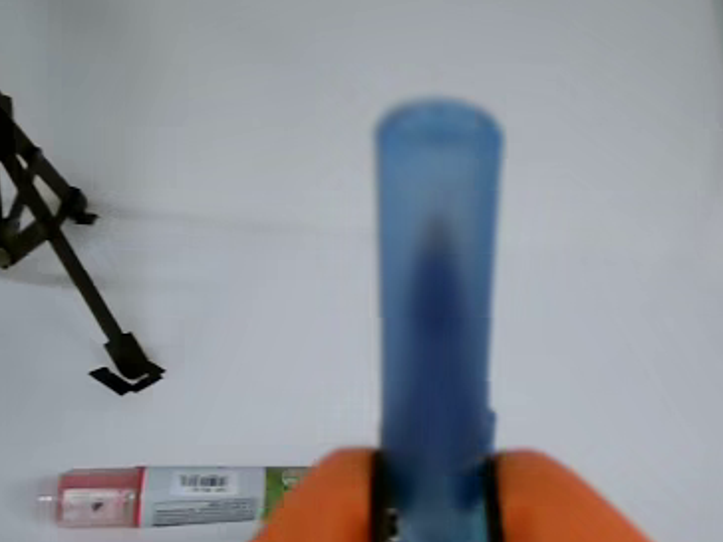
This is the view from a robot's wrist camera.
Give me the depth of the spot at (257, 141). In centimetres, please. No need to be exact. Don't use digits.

Forty-six centimetres.

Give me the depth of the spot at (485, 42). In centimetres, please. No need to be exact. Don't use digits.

Forty-four centimetres.

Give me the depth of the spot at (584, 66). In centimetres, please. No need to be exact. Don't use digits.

Forty-six centimetres.

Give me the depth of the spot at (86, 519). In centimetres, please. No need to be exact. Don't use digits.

Twenty-five centimetres.

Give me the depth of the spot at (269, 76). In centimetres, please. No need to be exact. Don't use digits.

Forty-four centimetres.

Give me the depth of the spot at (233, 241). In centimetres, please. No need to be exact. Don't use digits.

Forty-six centimetres.

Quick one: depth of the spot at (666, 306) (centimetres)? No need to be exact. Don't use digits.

Forty-eight centimetres.

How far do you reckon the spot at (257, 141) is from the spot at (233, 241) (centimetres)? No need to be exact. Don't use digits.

Seven centimetres.

